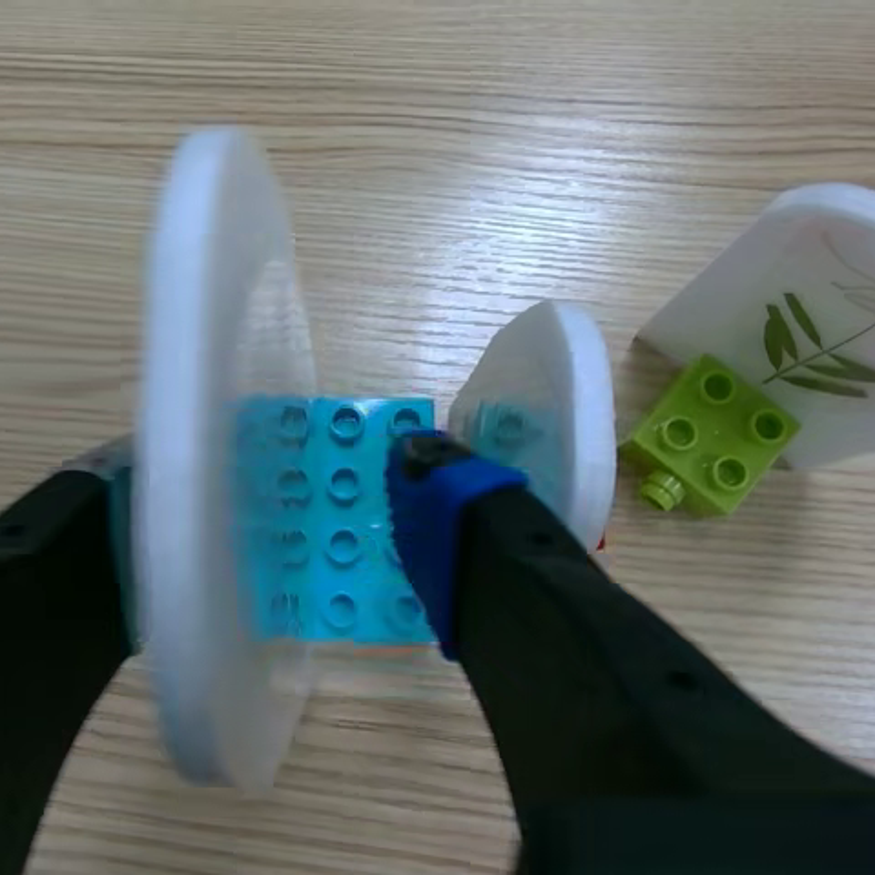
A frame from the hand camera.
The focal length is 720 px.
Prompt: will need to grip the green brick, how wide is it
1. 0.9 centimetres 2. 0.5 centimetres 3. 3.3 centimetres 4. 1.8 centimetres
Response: 3

